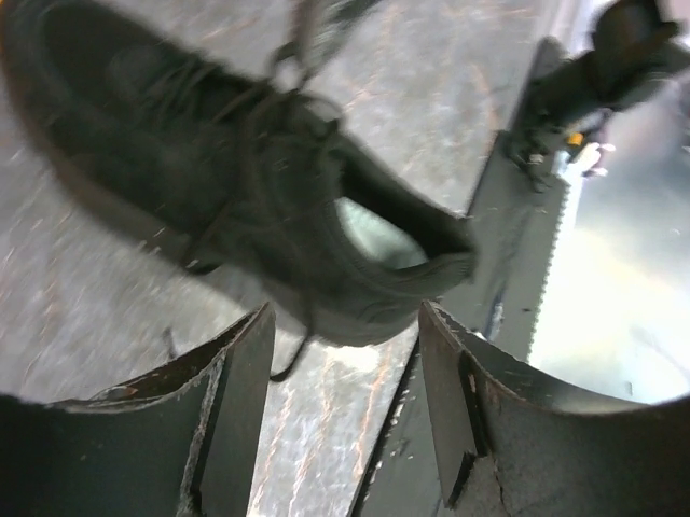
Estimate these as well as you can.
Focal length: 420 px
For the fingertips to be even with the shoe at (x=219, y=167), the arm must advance 8.3 centimeters.
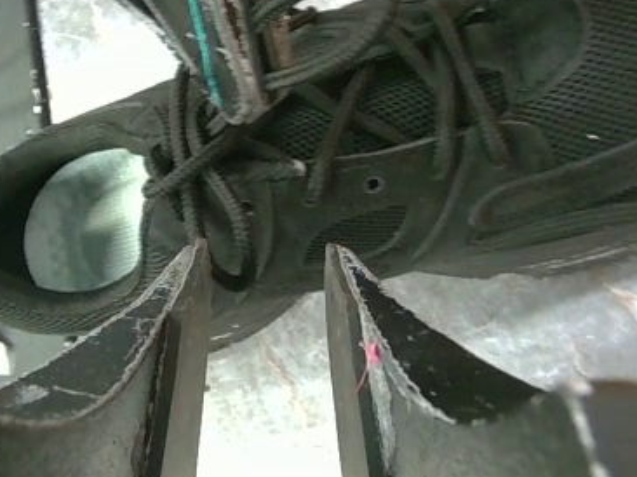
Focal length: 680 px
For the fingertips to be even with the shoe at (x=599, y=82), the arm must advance 3.7 centimeters.
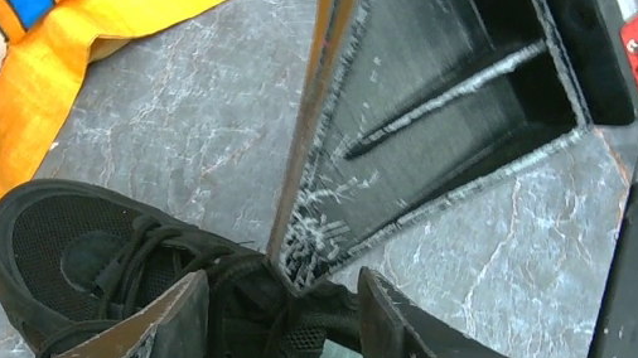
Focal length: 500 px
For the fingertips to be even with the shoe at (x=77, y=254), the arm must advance 4.5 centimeters.
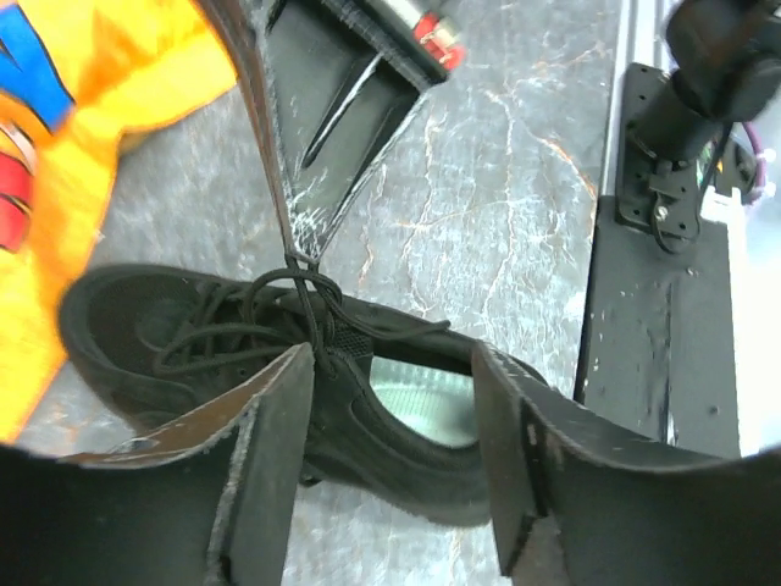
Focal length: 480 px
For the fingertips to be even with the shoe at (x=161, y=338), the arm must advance 5.4 centimeters.
